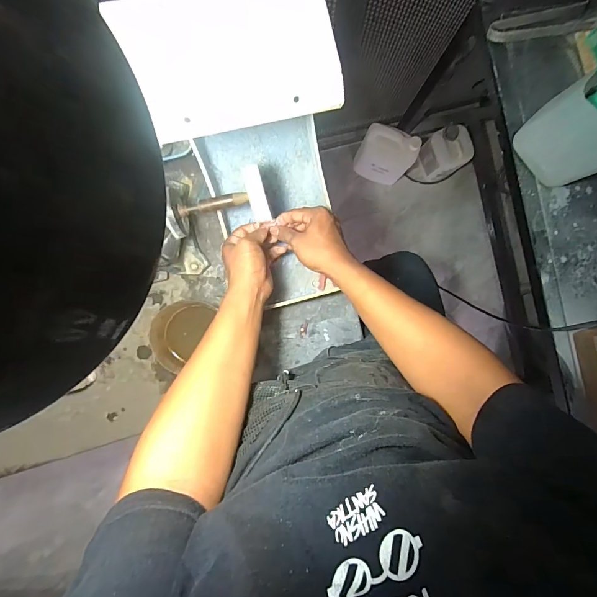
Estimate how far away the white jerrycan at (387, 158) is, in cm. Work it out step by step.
Endpoints: (359, 146), (412, 165)
Real size ≈ 19.6 cm
Apparent size = √((412 − 359)² + (165 − 146)²) = 56 px
Focal length ≈ 350 px
Depth = focal length × real size / apparent size = 350 × 19.6 / 56 = 122.5 cm
